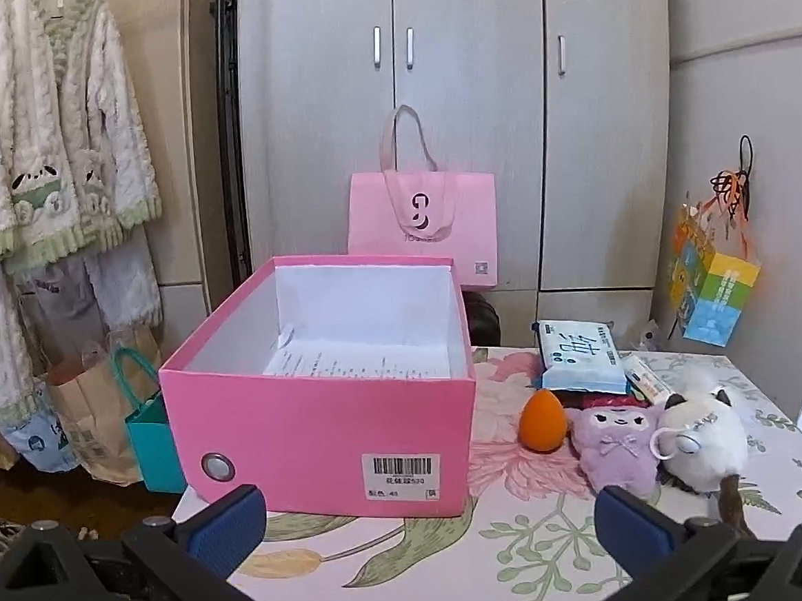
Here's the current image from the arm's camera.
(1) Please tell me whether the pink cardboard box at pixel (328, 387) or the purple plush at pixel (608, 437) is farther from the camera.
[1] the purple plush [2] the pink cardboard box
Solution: 1
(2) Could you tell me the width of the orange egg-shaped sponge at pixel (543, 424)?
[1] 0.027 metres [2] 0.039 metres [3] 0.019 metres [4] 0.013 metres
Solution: 2
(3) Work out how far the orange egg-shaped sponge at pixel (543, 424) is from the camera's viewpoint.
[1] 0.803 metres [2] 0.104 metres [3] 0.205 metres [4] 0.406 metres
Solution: 4
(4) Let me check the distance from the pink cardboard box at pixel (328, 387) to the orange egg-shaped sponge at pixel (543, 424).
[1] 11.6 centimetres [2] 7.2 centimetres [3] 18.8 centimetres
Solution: 3
